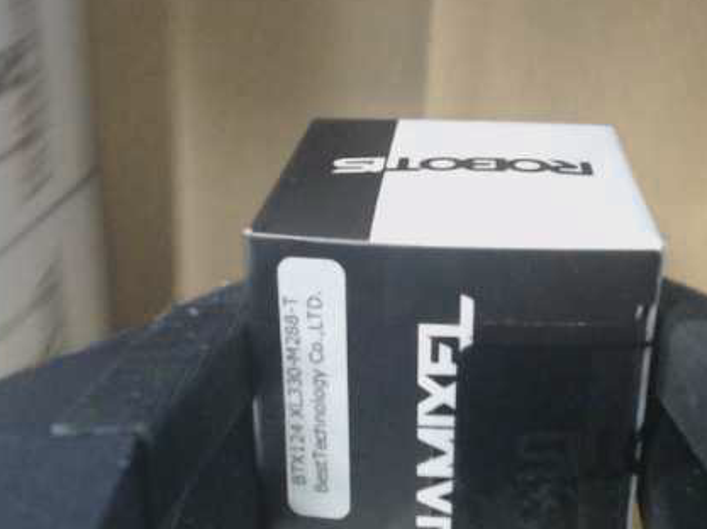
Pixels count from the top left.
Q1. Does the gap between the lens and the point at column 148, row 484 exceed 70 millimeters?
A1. Yes

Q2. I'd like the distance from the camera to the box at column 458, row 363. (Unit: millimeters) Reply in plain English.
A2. The depth of the box at column 458, row 363 is 132 millimeters.

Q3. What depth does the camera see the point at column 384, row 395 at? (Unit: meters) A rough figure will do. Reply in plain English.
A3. The point at column 384, row 395 appears at a camera distance of 0.13 meters.

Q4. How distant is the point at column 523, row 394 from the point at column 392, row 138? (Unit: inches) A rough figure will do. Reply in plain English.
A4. Taking depth into account, the point at column 392, row 138 and the point at column 523, row 394 are 2 inches apart.

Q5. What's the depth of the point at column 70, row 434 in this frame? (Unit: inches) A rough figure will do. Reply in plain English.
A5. The point at column 70, row 434 has a depth from the camera of 4 inches.

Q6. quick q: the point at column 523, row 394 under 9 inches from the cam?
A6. Yes

